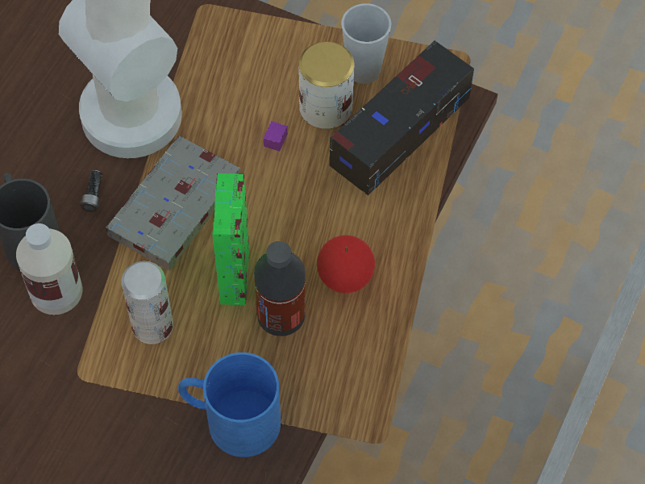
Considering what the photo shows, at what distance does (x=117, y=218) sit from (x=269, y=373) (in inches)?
13.20

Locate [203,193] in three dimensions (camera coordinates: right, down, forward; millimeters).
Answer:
(-159, -65, 2021)

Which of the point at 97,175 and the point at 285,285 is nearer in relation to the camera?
the point at 285,285

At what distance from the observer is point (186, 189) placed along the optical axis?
202.3cm

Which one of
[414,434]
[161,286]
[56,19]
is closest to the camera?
[161,286]

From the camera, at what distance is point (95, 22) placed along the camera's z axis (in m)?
1.88

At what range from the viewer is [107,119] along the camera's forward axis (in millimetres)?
2059

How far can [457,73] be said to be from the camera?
205.9 centimetres

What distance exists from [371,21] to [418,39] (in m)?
0.93

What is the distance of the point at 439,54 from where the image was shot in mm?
2074

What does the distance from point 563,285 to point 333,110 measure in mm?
849

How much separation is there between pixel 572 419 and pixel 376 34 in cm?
81.6

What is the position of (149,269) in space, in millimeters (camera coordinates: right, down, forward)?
(-210, 33, 1840)

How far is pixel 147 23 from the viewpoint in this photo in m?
1.91

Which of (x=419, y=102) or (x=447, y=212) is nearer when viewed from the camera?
(x=419, y=102)

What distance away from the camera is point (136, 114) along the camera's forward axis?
80.09 inches

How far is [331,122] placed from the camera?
2.08 meters
